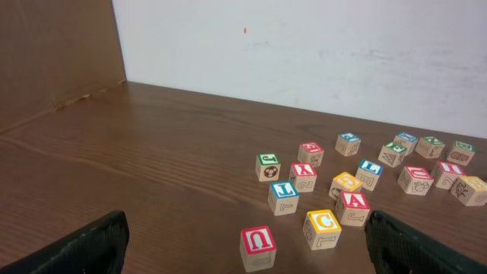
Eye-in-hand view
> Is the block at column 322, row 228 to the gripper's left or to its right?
right
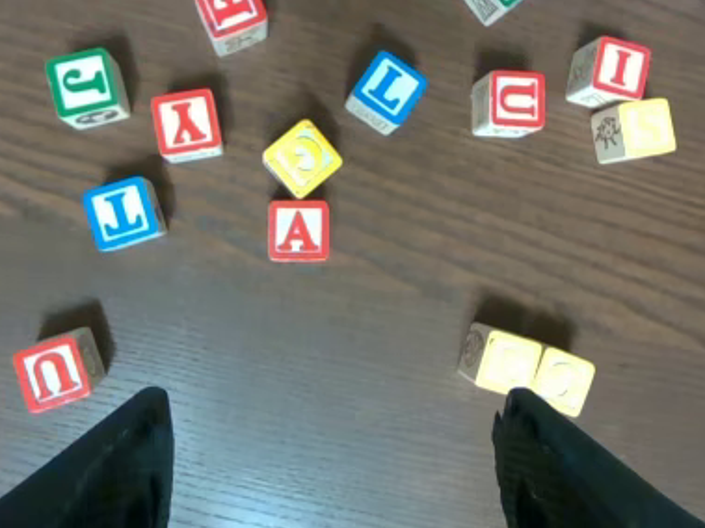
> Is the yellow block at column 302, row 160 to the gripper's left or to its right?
left
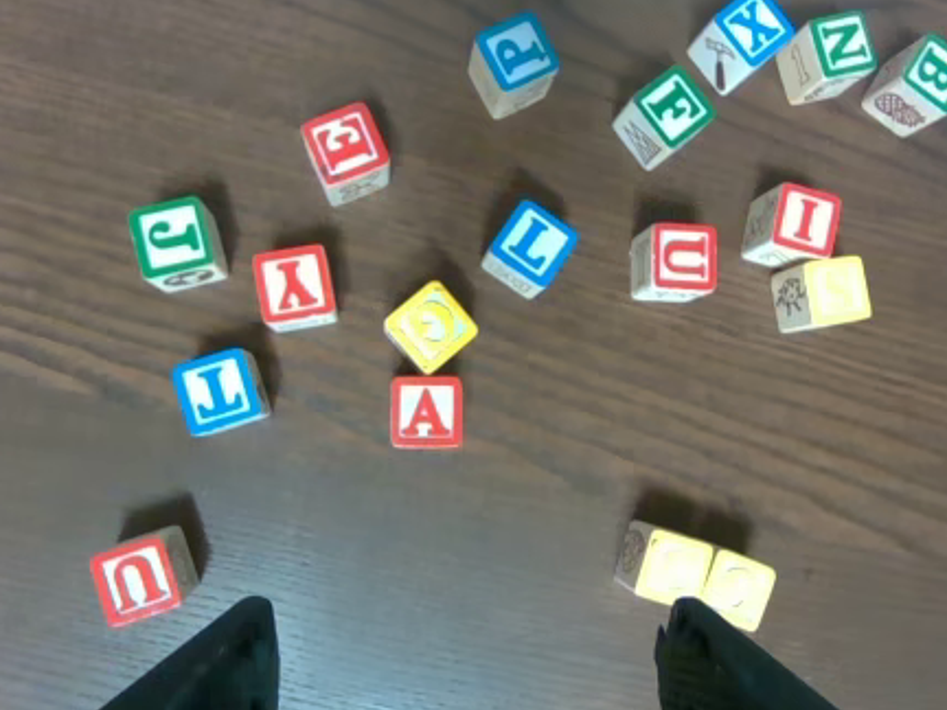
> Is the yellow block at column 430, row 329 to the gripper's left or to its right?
left
